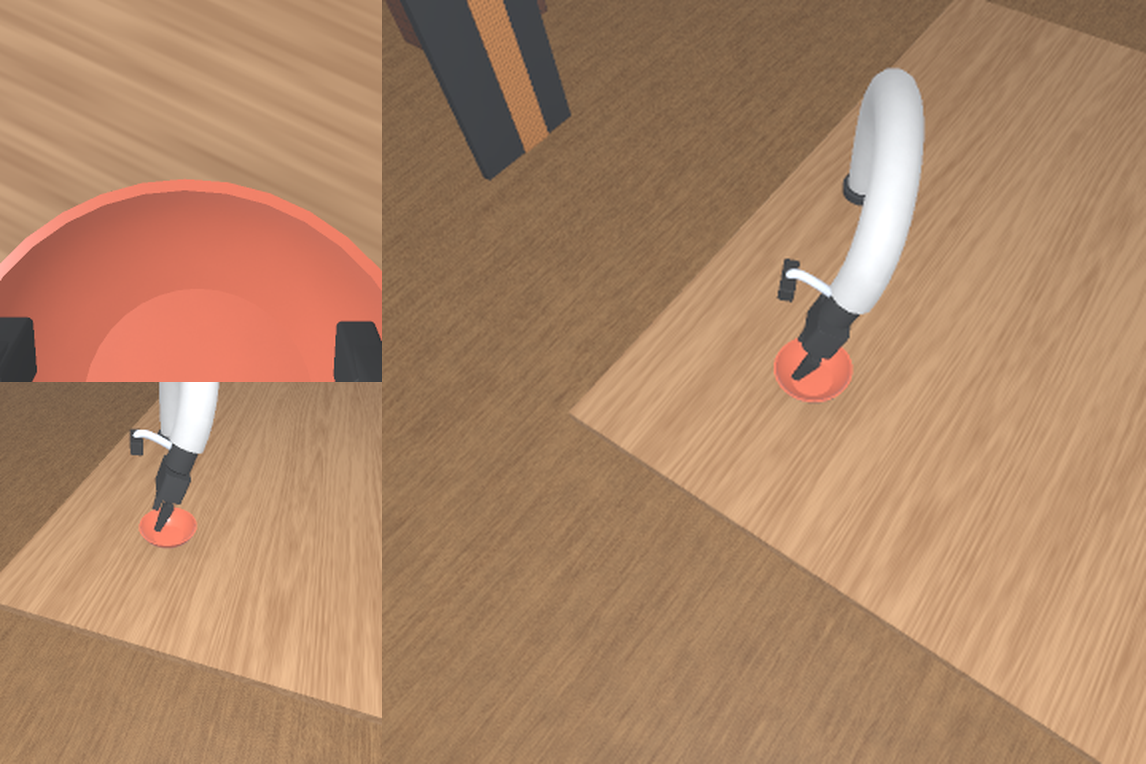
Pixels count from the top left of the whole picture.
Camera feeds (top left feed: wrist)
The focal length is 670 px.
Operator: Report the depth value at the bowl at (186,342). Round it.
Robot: Seen from the camera, the bowl at (186,342) lies at a depth of 21 cm.
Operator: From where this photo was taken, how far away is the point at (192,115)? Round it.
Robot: The point at (192,115) sits 21 cm from the camera.
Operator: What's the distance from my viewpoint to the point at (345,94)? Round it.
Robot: In this image, the depth of the point at (345,94) is roughly 21 cm.
